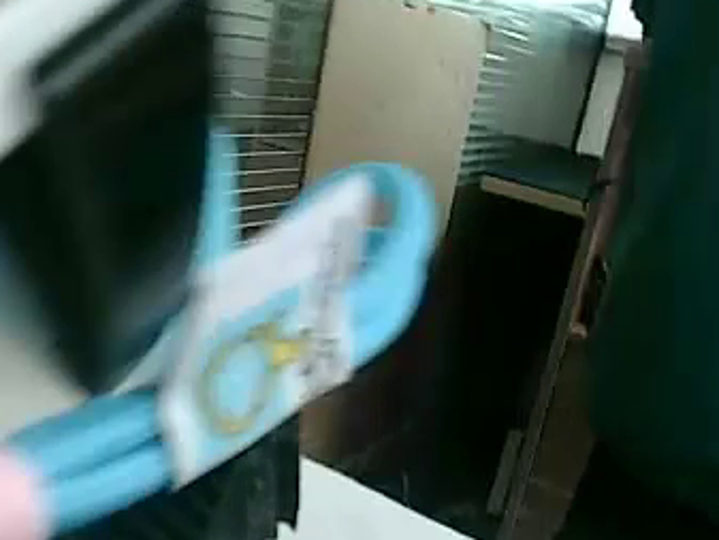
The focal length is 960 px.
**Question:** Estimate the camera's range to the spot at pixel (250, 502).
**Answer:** 116 millimeters

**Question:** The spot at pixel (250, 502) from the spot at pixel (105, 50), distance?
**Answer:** 57 millimeters

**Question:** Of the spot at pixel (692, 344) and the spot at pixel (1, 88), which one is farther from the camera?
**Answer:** The spot at pixel (692, 344)

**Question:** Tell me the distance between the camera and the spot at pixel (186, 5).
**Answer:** 94 millimeters

